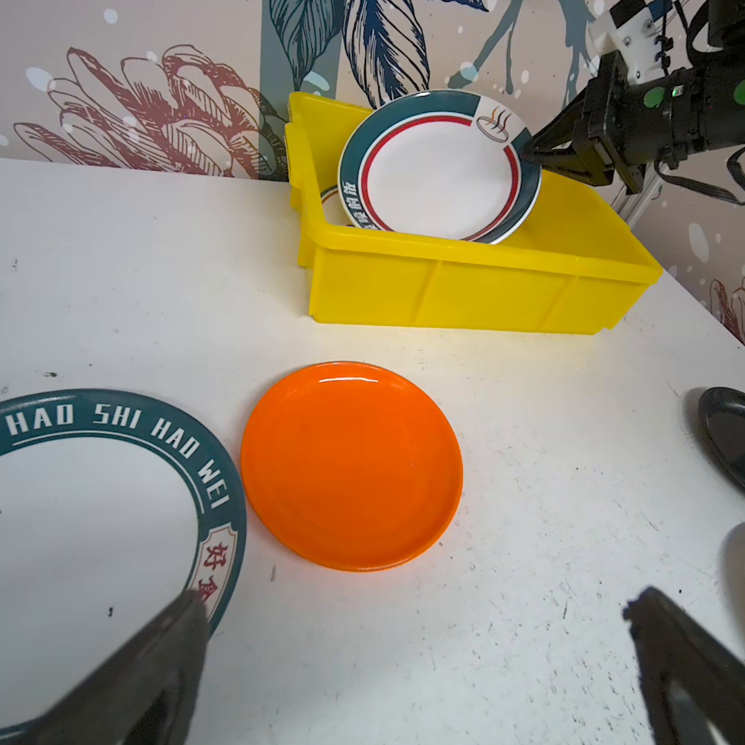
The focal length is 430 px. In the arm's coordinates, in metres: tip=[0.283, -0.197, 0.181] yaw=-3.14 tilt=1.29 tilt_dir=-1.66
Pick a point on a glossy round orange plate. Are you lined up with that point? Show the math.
Glossy round orange plate: at (352, 463)
Going straight down, the gripper lands at: (309, 736)
Gap right in the image ≈ 0.004 m
Gap up in the image ≈ 0.140 m
Image right, in the arm's axes = (cos(yaw), sin(yaw)) = (cos(-3.14), sin(-3.14)) = (-1.000, -0.002)
Image up, in the arm's axes = (-sin(yaw), cos(yaw)) = (0.002, -1.000)
Move = gap right * image right + gap up * image up = 0.004 * (-1.000, -0.002) + 0.140 * (0.002, -1.000) = (-0.004, -0.140) m
New position = tip + move = (0.283, -0.197) + (-0.004, -0.140) = (0.279, -0.337) m
Length of the move = sqrt((-0.004)^2 + (-0.140)^2) = 0.140 m
Lined up (within 0.02 m)? 0.140 >= 0.02, so no
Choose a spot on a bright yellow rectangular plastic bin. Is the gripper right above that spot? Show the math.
Bright yellow rectangular plastic bin: at (463, 290)
Going straight down, the gripper lands at: (309, 736)
Gap right in the image ≈ 0.079 m
Gap up in the image ≈ 0.299 m
Image right, in the arm's axes = (cos(yaw), sin(yaw)) = (cos(-3.14), sin(-3.14)) = (-1.000, -0.002)
Image up, in the arm's axes = (-sin(yaw), cos(yaw)) = (0.002, -1.000)
Move = gap right * image right + gap up * image up = 0.079 * (-1.000, -0.002) + 0.299 * (0.002, -1.000) = (-0.078, -0.299) m
New position = tip + move = (0.283, -0.197) + (-0.078, -0.299) = (0.205, -0.496) m
Length of the move = sqrt((-0.078)^2 + (-0.299)^2) = 0.309 m
Lined up (within 0.02 m)? 0.309 >= 0.02, so no
